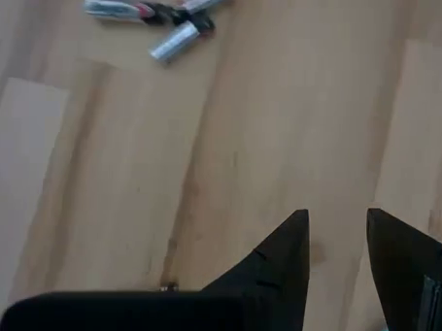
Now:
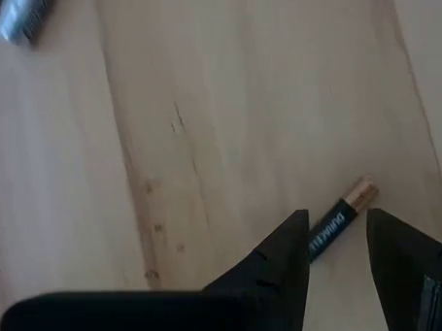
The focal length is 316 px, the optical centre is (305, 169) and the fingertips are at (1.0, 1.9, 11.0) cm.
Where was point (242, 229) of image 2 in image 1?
[241, 243]
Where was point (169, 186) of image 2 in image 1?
[208, 197]
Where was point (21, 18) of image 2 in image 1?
[170, 51]
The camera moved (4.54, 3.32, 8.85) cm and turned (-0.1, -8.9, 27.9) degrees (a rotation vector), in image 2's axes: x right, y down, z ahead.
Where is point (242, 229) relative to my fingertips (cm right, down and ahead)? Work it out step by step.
Match in image 1: (241, 243)
Lens distortion: small
Corrected for the turn = (241, 243) rotated by (0.1, 8.9, -27.9) degrees = (330, 251)
Parallax in x = 330 − 242 = 88 px
Pixels from centre = 330 − 305 = 25 px
Depth = (focal length × move right − pixels from centre × move ahead) ÷ parallax = (316 × 4.54 − 25 × 8.85) ÷ 88 = (1434.64 − 221.25) ÷ 88 = 1213.39 ÷ 88 = 13.8 cm
Right of the camera = (x − centre x) × depth ÷ focal length = (242 − 305) × 13.8 ÷ 316 = -2.8 cm
Down from the camera = (y − centre y) × depth ÷ focal length = (229 − 169) × 13.8 ÷ 316 = 2.6 cm
From the fingertips = (right, down, depth) − fingertips = (-2.8, 2.6, 13.8) − (1.0, 1.9, 11.0) = (-3.8, 0.7, 2.8) cm
Would closing now pinch that exact spot? no
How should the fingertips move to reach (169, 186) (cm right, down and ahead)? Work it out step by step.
Match in image 1: (208, 197)
Lens distortion: small
Corrected for the turn = (208, 197) rotated by (0.1, 8.9, -27.9) degrees = (281, 225)
Parallax in x = 281 − 169 = 112 px
Pixels from centre = 281 − 305 = -24 px
Depth = (focal length × move right − pixels from centre × move ahead) ÷ parallax = (316 × 4.54 − (-24) × 8.85) ÷ 112 = (1434.64 − (-212.4)) ÷ 112 = 1647.04 ÷ 112 = 14.7 cm
Right of the camera = (x − centre x) × depth ÷ focal length = (169 − 305) × 14.7 ÷ 316 = -6.3 cm
Down from the camera = (y − centre y) × depth ÷ focal length = (186 − 169) × 14.7 ÷ 316 = 0.8 cm
From the fingertips = (right, down, depth) − fingertips = (-6.3, 0.8, 14.7) − (1.0, 1.9, 11.0) = (-7.3, -1.1, 3.7) cm
Would closing now pinch that exact spot? no
